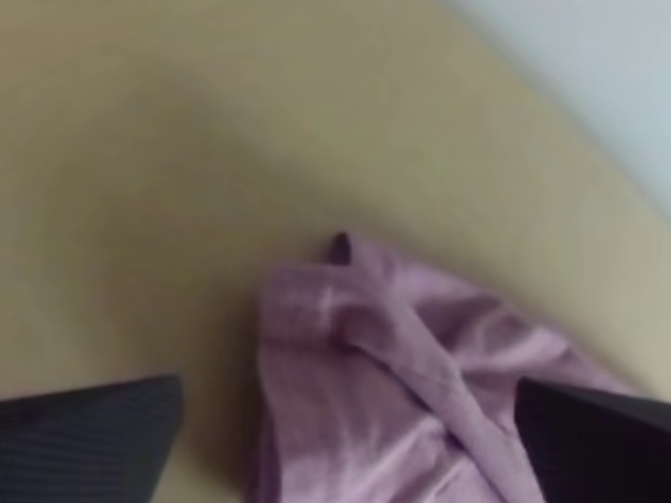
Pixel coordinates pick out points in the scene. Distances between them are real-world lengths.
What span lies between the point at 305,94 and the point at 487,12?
286mm

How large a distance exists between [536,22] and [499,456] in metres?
0.385

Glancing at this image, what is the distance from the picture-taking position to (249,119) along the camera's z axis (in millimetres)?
236

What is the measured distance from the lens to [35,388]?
0.520 ft

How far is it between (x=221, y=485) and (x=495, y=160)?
0.747 ft

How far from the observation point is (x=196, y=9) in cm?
24.3

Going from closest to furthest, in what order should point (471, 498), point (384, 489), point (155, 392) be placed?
1. point (155, 392)
2. point (384, 489)
3. point (471, 498)

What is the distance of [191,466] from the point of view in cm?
17.5

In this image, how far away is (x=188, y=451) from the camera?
0.176m

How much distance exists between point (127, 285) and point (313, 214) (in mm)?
84

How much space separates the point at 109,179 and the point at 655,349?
0.343 m

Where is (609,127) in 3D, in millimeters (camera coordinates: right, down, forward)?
(266, -121, 499)

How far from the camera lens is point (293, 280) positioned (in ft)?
0.663

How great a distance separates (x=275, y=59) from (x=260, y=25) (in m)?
0.021

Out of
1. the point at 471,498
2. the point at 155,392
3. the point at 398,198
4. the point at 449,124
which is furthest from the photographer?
the point at 449,124

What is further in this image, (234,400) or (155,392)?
(234,400)

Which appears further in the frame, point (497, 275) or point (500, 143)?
point (500, 143)

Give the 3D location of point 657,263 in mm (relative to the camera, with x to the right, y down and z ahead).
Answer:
(239, 9, 375)

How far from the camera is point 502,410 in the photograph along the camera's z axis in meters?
0.230

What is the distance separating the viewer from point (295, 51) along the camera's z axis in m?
0.264

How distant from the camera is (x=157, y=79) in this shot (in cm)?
22.0

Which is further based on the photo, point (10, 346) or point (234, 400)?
point (234, 400)

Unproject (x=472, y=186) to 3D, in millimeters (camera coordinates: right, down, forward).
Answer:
(73, -34, 293)
